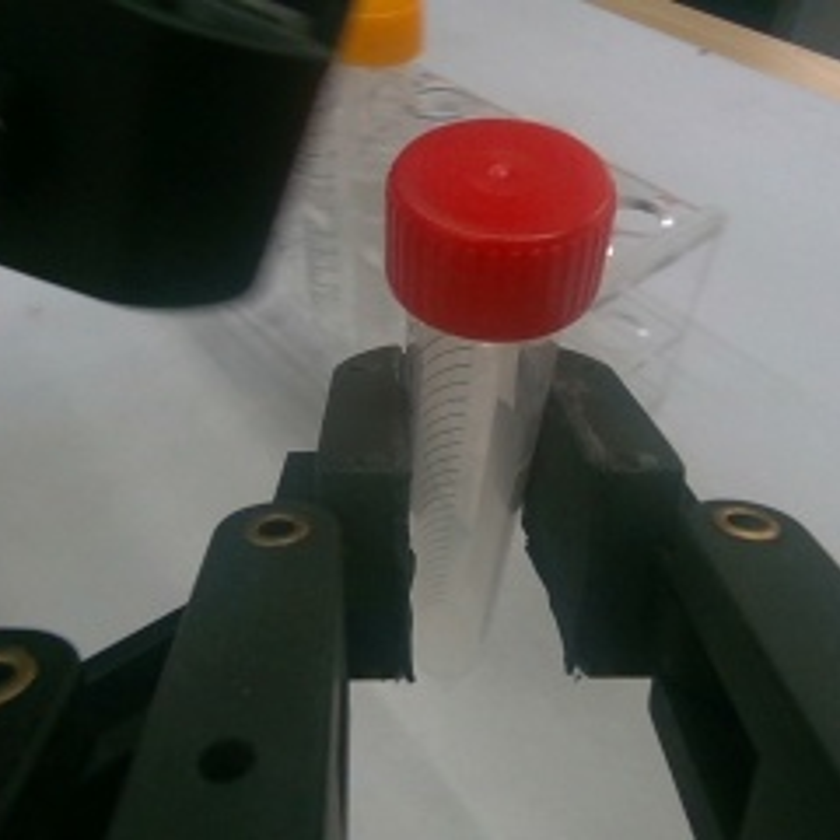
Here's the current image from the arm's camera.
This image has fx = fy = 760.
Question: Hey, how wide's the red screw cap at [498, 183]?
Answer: 1.8 cm

